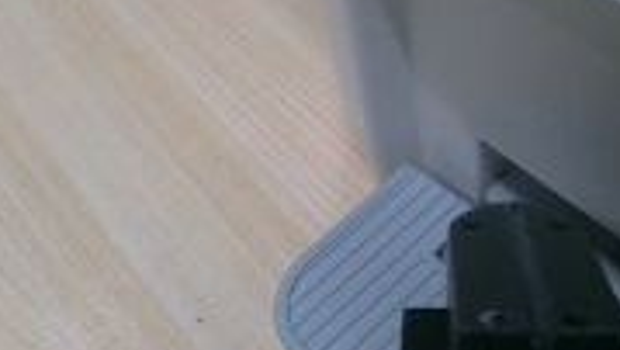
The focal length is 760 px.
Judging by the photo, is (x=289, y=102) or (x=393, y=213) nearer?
(x=393, y=213)

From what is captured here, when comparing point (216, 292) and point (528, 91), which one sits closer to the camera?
point (528, 91)

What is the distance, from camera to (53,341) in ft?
0.460

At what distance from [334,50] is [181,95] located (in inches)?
2.32

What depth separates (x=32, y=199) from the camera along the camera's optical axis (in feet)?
0.537

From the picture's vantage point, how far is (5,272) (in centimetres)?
15.2

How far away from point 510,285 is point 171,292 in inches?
3.13

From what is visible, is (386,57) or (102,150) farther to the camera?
(102,150)

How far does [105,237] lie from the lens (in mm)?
154

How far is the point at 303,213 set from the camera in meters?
0.151

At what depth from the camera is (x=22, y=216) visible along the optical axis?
16.1 centimetres

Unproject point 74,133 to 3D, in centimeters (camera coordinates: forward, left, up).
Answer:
(17.5, 5.0, 0.9)

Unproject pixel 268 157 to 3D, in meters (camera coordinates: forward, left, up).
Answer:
(0.162, 0.008, 0.003)

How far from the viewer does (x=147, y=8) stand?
0.202m

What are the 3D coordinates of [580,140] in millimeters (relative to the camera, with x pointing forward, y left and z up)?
(93, -35, 5)

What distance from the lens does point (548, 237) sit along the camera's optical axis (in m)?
0.088

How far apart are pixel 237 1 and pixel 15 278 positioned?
0.088m

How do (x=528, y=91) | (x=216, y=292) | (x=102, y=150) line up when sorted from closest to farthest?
(x=528, y=91), (x=216, y=292), (x=102, y=150)

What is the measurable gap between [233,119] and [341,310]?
0.077 metres

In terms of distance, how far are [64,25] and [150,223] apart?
0.072 meters

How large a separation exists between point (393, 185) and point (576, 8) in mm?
53

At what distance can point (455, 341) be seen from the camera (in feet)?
0.242

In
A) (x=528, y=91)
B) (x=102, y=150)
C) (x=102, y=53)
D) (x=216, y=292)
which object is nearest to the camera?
(x=528, y=91)
